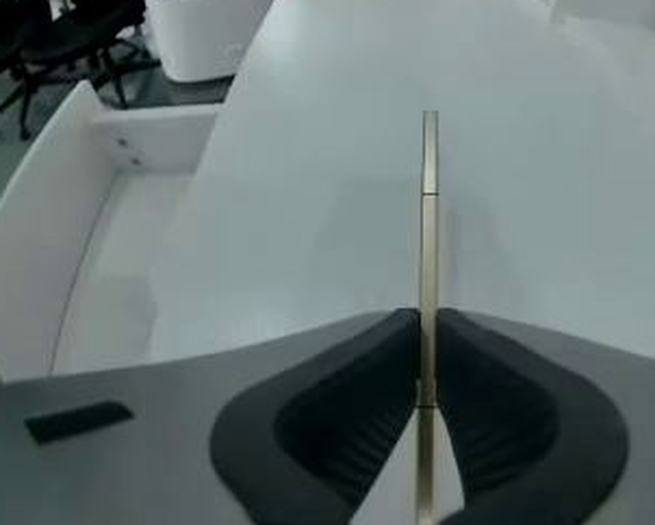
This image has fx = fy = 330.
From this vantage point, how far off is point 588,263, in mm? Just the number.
152
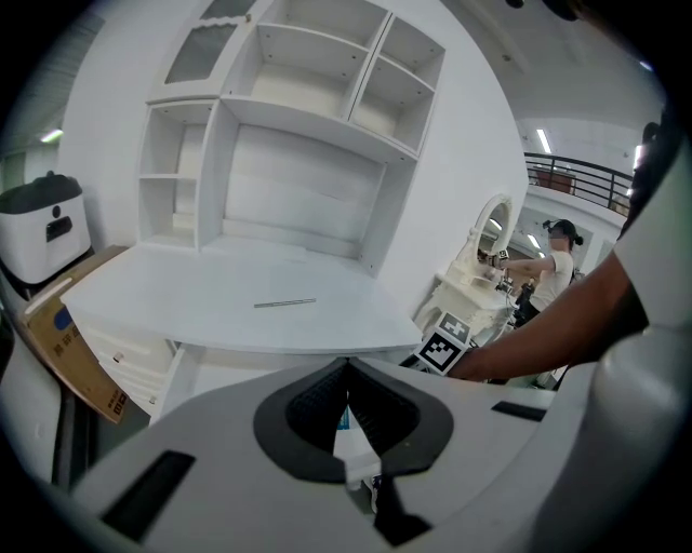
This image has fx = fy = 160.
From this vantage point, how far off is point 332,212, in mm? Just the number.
759
